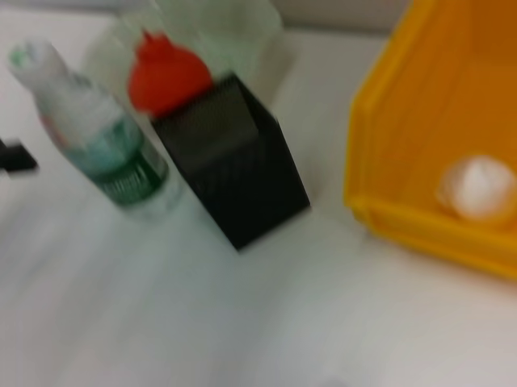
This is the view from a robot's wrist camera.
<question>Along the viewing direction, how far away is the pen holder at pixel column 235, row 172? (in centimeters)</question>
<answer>Roughly 32.6cm from the viewpoint.</answer>
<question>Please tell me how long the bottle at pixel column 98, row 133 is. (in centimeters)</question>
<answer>I'd guess 14.8cm.</answer>
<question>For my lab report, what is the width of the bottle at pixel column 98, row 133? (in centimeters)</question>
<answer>Something like 5.4cm.</answer>
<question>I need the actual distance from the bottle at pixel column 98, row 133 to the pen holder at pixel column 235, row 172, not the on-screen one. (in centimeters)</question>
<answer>It comes to 11.0cm.</answer>
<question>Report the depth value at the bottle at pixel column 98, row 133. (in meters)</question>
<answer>0.356m from the camera.</answer>
